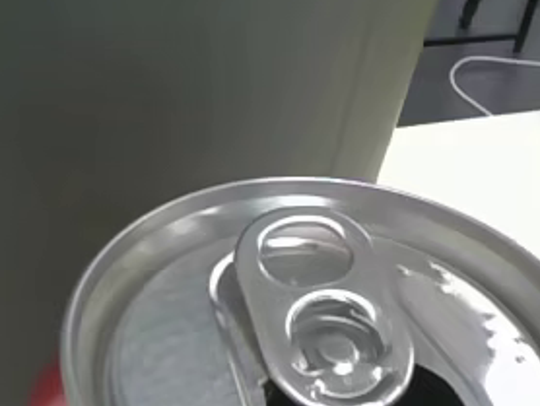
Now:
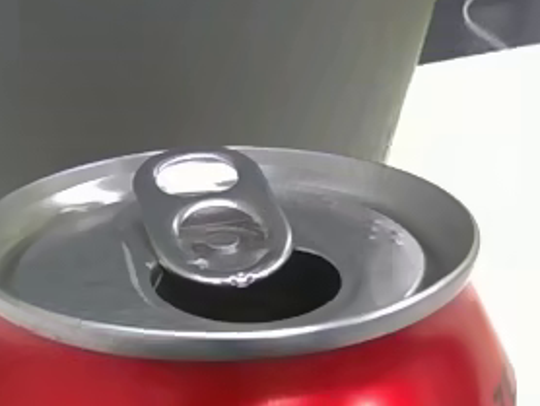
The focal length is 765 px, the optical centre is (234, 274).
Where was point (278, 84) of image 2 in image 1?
[233, 143]
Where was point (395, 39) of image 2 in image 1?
[372, 99]
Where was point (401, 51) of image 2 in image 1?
[384, 108]
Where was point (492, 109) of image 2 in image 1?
[477, 177]
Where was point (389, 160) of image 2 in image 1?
hidden
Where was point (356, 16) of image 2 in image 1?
[327, 70]
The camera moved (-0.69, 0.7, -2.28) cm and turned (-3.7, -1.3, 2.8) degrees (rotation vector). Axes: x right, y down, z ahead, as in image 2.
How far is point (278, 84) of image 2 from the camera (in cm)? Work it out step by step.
Match in image 1: (233, 143)
Lens distortion: small
Corrected for the turn = (233, 143) rotated by (3.7, 1.3, -2.8) degrees = (243, 91)
Parallax in x = 243 − 278 = -35 px
Pixels from centre = 243 − 234 = 9 px
Depth = (focal length × move right − pixels from centre × move ahead) / parallax = (765 × (-0.69) − 9 × (-2.28)) / (-35) = (-527.85 − (-20.52)) / (-35) = -507.33 / (-35) = 14.5 cm
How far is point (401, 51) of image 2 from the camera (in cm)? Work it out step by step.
Match in image 1: (384, 108)
Lens distortion: small
Corrected for the turn = (384, 108) rotated by (3.7, 1.3, -2.8) degrees = (395, 47)
Parallax in x = 395 − 401 = -6 px, too small to triangulate
Depth ≈ 17.3 cm
